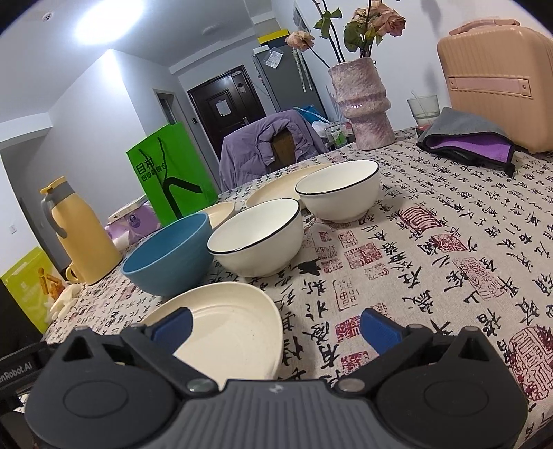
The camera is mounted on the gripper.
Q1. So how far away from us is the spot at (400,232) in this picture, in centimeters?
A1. 26.7 cm

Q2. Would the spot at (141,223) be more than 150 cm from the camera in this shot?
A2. nope

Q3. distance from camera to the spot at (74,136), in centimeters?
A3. 238.6 cm

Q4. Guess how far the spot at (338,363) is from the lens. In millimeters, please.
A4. 165 mm

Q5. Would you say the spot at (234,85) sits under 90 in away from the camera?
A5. nope

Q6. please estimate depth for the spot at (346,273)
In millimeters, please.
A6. 247 mm

